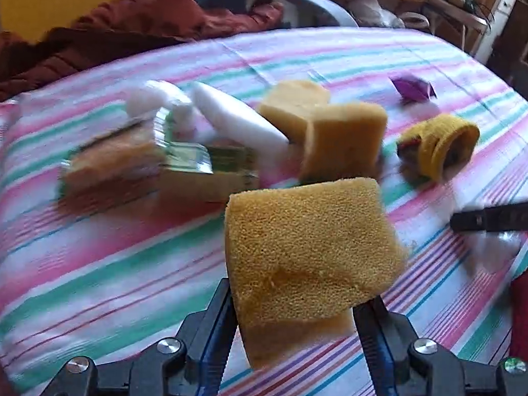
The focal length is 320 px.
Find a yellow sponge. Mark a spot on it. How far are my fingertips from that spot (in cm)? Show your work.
Where the fingertips would meet: pixel (295, 284), depth ~ 13.1 cm
Yellow sponge: pixel (309, 252), depth ~ 8.9 cm
Ahead = object depth - fingertip depth = 8.9 - 13.1 = -4.2 cm
Right of the fingertips ~ 0.4 cm
Down from the fingertips ~ -2.1 cm
Distance = sqrt(ahead**2 + right**2 + down**2) = sqrt((-4.2)**2 + 0.4**2 + (-2.1)**2) = 4.7 cm
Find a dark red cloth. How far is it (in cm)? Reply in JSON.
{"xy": [127, 25], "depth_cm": 39.4}
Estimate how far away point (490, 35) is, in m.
1.686
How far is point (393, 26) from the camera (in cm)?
100.7
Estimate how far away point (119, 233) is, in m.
0.194
